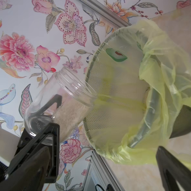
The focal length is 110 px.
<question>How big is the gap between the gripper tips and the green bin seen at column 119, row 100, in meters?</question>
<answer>0.262 m</answer>
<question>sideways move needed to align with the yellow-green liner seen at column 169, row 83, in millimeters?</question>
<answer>77 mm right</answer>
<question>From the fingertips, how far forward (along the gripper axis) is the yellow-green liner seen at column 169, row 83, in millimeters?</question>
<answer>55 mm</answer>
